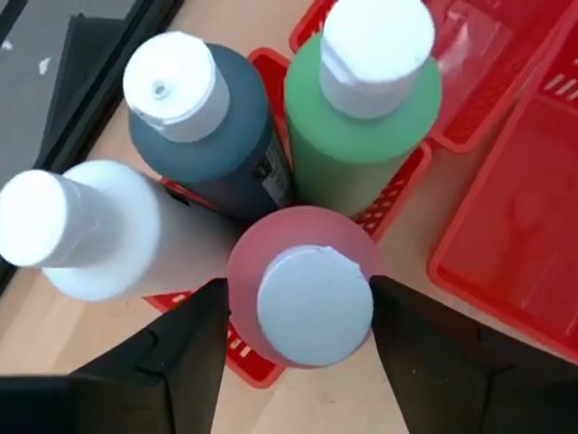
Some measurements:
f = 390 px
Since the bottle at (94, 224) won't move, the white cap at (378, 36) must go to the left in the image to meet it.
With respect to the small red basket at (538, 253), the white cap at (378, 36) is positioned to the left in the frame.
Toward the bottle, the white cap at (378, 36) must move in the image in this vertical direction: down.
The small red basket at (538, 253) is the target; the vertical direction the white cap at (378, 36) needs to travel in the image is down.
